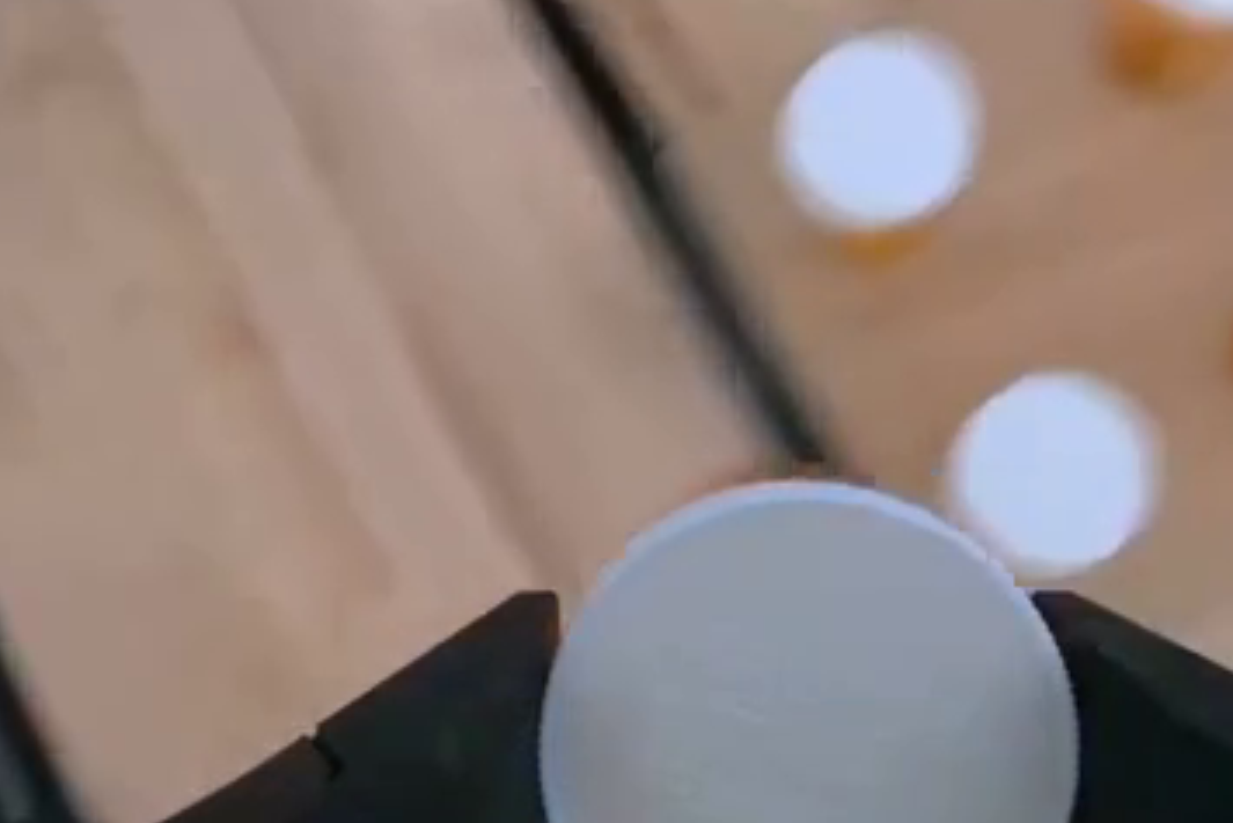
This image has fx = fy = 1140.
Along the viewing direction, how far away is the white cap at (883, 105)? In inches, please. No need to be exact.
11 inches
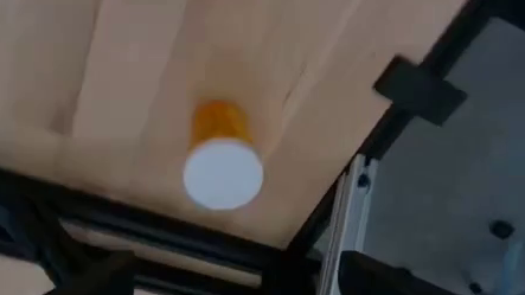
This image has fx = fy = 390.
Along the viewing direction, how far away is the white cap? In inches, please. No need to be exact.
8 inches
